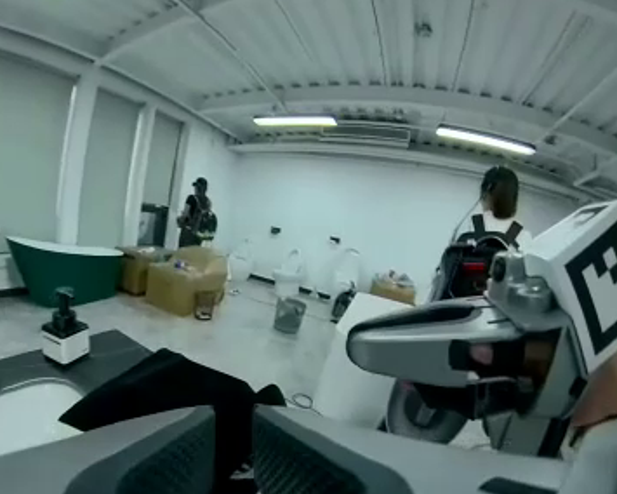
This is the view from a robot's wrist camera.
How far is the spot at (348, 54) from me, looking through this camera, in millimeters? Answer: 2489
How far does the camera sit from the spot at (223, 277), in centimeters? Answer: 302.1
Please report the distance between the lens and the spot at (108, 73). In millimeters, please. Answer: 2381
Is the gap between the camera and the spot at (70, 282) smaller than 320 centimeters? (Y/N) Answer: Y
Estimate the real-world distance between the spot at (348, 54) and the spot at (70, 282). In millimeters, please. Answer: 3571
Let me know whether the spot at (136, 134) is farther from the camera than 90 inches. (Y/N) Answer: Y
